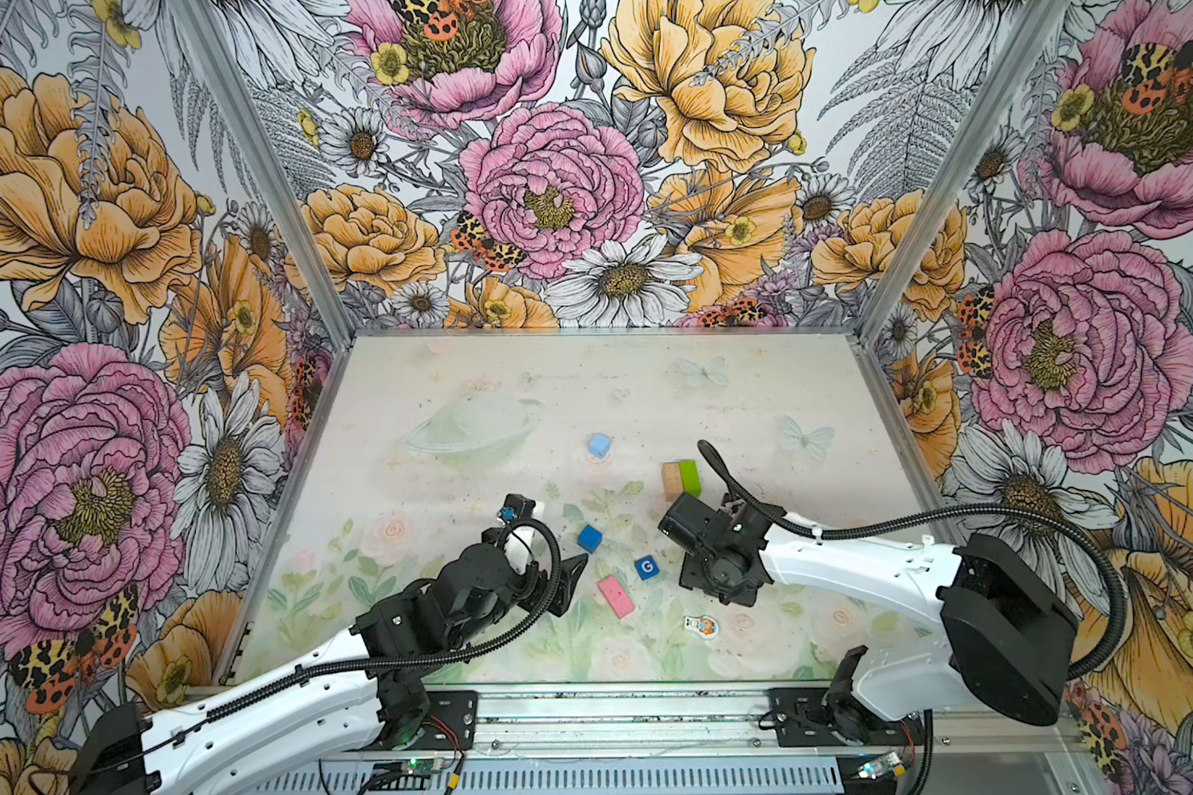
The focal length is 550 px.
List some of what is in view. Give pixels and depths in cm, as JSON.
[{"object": "pink rectangular block", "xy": [612, 590], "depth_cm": 86.0}, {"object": "blue letter G block", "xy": [646, 566], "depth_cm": 88.4}, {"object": "dark blue cube", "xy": [589, 538], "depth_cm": 91.0}]
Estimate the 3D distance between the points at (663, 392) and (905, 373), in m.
0.506
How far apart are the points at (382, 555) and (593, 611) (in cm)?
36.3
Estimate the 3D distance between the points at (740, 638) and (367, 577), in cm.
59.3
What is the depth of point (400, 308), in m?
1.233
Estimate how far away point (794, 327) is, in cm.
129.1
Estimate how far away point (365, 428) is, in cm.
108.5
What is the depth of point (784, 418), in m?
1.094
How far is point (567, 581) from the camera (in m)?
0.676
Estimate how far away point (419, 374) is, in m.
1.177
